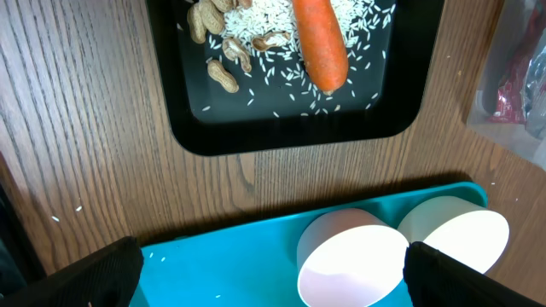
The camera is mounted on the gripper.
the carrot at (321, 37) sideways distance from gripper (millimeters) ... right 32
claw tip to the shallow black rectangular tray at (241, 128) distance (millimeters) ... 147
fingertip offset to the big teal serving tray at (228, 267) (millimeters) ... left 49, down 171, forward 145
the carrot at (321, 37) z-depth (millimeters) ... 186
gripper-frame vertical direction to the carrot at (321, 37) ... up
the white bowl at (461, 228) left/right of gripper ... right
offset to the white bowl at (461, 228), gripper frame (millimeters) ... right 192, down 119, forward 148
